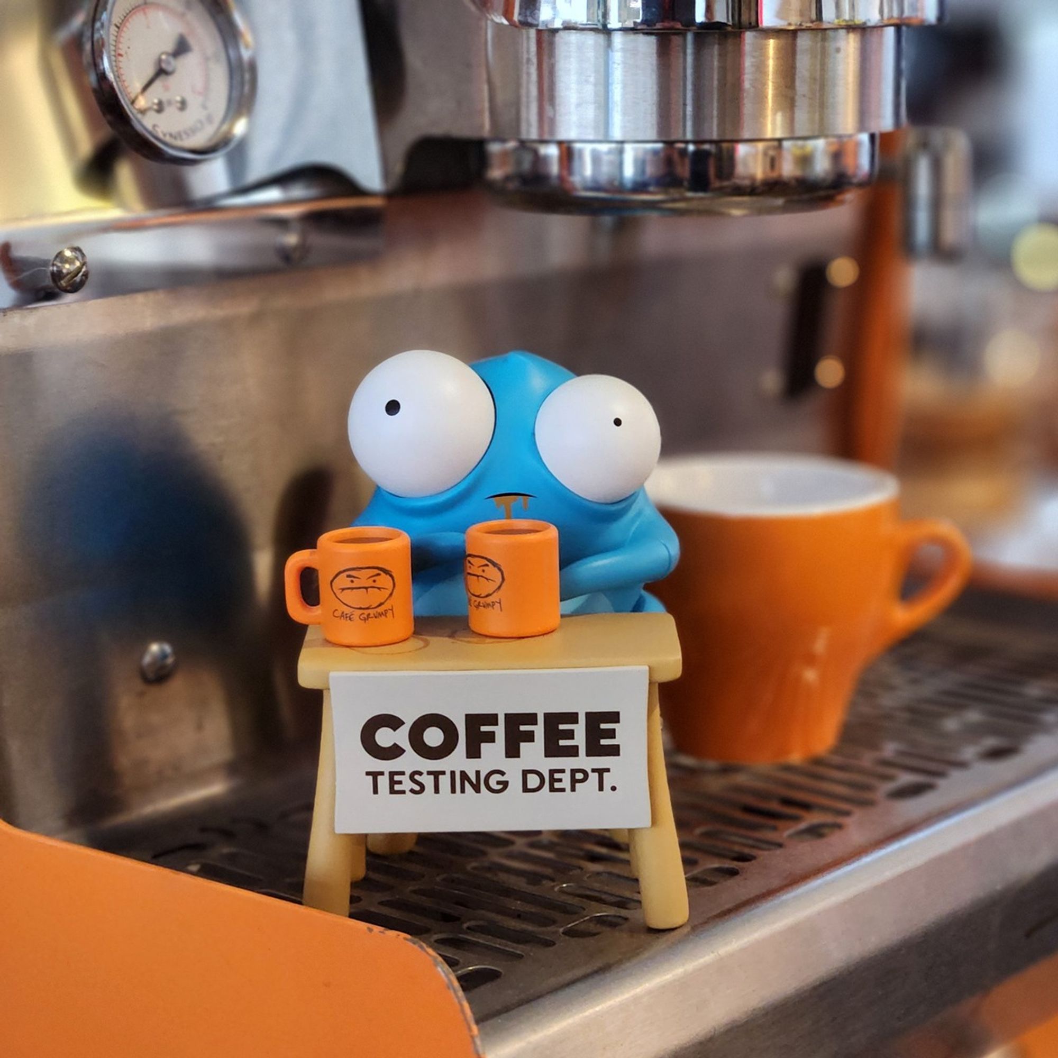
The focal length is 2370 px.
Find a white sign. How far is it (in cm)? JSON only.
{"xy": [489, 750], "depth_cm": 47.8}
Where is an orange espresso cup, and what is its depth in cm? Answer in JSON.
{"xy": [787, 598], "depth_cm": 57.8}
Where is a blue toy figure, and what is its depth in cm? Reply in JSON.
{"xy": [514, 471], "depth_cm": 50.9}
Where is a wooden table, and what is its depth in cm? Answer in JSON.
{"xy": [497, 655], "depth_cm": 47.6}
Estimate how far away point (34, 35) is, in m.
0.516
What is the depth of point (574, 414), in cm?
49.8
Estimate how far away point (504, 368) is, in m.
0.515
